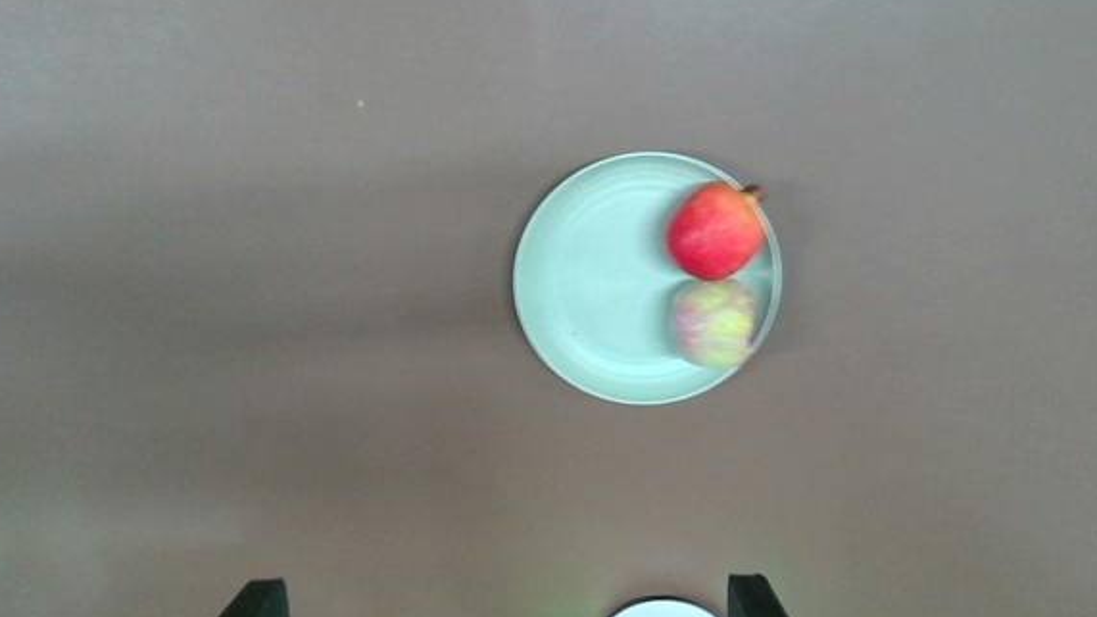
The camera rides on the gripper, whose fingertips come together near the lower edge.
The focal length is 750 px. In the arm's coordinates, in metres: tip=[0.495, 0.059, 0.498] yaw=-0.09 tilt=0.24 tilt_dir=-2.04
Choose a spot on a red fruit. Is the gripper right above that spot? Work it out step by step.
Red fruit: pixel (717, 233)
Going straight down, the gripper lands at: (591, 194)
Gap right in the picture ≈ 0.098 m
Gap up in the picture ≈ -0.015 m
Picture right, in the arm's axes = (cos(yaw), sin(yaw)) = (cos(-0.09), sin(-0.09)) = (0.996, -0.090)
Picture up, in the arm's axes = (-sin(yaw), cos(yaw)) = (0.090, 0.996)
Move = gap right * picture right + gap up * picture up = 0.098 * (0.996, -0.090) + (-0.015) * (0.090, 0.996) = (0.096, -0.024) m
New position = tip + move = (0.495, 0.059) + (0.096, -0.024) = (0.591, 0.035) m
Length of the move = sqrt(0.096^2 + (-0.024)^2) = 0.099 m
Lined up (within 0.02 m)? 0.099 >= 0.02, so no
